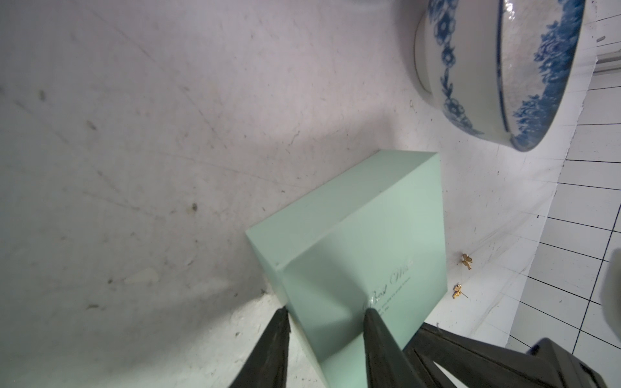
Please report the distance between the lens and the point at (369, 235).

about 8.7 centimeters

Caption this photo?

Gripper reaching for a box

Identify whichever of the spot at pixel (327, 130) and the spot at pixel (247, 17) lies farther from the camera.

the spot at pixel (327, 130)

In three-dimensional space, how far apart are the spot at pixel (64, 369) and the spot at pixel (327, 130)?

about 12.3 centimeters

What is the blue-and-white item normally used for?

Holding food or drink

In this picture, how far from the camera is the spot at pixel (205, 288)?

about 8.8 centimeters

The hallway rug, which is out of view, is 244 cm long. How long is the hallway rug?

The hallway rug is 244 cm long.

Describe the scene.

A dark two-fingered gripper is at a pale green box with small script lettering on a scuffed white surface. A white bowl or cup with a blue floral pattern stands nearby, and two small gold-coloured pieces lie to the right. White tiles are visible along the right side.

